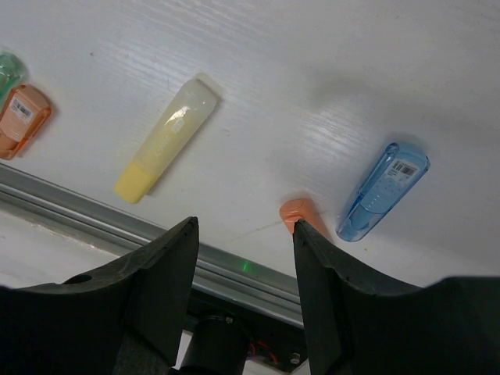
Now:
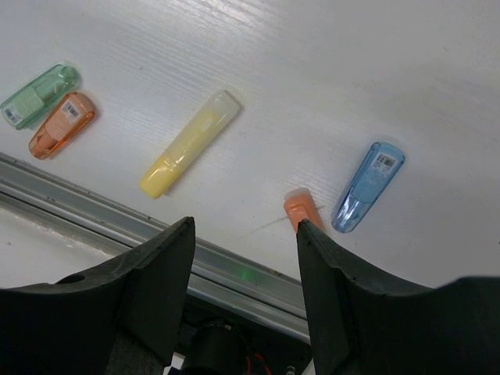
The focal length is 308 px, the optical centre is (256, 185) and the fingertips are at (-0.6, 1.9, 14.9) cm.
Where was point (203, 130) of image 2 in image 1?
[175, 132]
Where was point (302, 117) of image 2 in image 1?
[297, 112]
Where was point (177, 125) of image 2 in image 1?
[147, 122]
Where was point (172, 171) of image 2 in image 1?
[148, 175]
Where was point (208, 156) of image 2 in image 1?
[187, 156]
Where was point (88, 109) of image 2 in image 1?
[41, 106]
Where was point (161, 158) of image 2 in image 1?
[133, 163]
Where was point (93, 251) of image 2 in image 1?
[85, 247]
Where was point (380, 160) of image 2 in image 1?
[396, 168]
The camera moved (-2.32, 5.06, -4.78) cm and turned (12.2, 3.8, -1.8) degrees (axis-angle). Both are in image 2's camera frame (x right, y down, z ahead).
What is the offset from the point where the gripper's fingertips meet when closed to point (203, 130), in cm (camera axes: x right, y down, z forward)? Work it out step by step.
In image 1: (175, 132)
Lens distortion: small
Without the rotation = (175, 132) rotated by (-12.2, -3.8, 1.8) degrees = (155, 195)
Disparity in y = 195 − 130 = 65 px
Pixels from centre = 195 − 185 = 10 px
Depth = (focal length × move down − pixels from centre × move ahead) / disparity = (308 × 5.06 − 10 × (-4.78)) / 65 = (1558.48 − (-47.8)) / 65 = 1606.28 / 65 = 24.7 cm
Right of the camera = (x − centre x) × depth / focal length = (203 − 256) × 24.7 / 308 = -4.3 cm
Down from the camera = (y − centre y) × depth / focal length = (130 − 185) × 24.7 / 308 = -4.4 cm
From the fingertips = (right, down, depth) − fingertips = (-4.3, -4.4, 24.7) − (-0.6, 1.9, 14.9) = (-3.7, -6.3, 9.8) cm
Would the fingertips close on that exact spot? no
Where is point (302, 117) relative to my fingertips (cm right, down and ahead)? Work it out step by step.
In image 1: (297, 112)
Lens distortion: small
Without the rotation = (297, 112) rotated by (-12.2, -3.8, 1.8) degrees = (277, 180)
Disparity in y = 180 − 117 = 63 px
Pixels from centre = 180 − 185 = -5 px
Depth = (focal length × move down − pixels from centre × move ahead) / disparity = (308 × 5.06 − (-5) × (-4.78)) / 63 = (1558.48 − 23.9) / 63 = 1534.58 / 63 = 24.4 cm
Right of the camera = (x − centre x) × depth / focal length = (302 − 256) × 24.4 / 308 = 3.6 cm
Down from the camera = (y − centre y) × depth / focal length = (117 − 185) × 24.4 / 308 = -5.4 cm
From the fingertips = (right, down, depth) − fingertips = (3.6, -5.4, 24.4) − (-0.6, 1.9, 14.9) = (4.2, -7.3, 9.5) cm
Would the fingertips close on that exact spot? no
